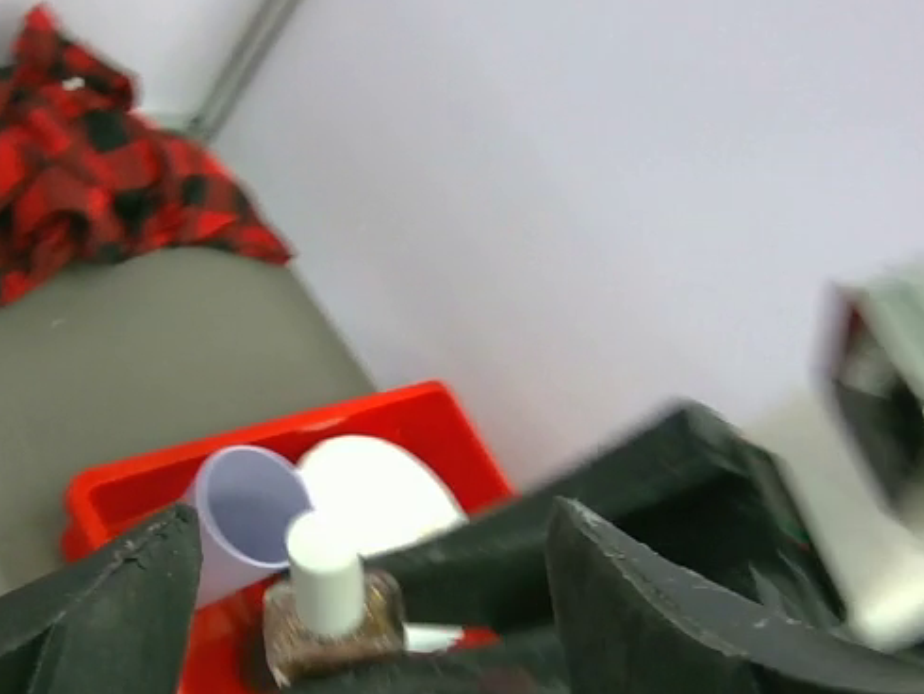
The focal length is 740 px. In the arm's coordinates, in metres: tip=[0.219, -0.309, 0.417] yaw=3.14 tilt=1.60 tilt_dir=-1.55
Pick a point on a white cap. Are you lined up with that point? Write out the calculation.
White cap: at (325, 562)
Spot straight below the gripper: (336, 545)
Error right in the picture ~ -0.002 m
Error up in the picture ~ -0.004 m
Picture right, in the arm's axes = (cos(yaw), sin(yaw)) = (cos(3.14), sin(3.14)) = (-1.000, 0.002)
Picture up, in the arm's axes = (-sin(yaw), cos(yaw)) = (-0.002, -1.000)
Move = error right * picture right + error up * picture up = -0.002 * (-1.000, 0.002) + (-0.004) * (-0.002, -1.000) = (0.002, 0.004) m
New position = tip + move = (0.219, -0.309) + (0.002, 0.004) = (0.221, -0.305) m
Distance to move = sqrt(0.002**2 + 0.004**2) = 0.004 m
Lined up (within 0.02 m)? 0.004 < 0.02, so yes
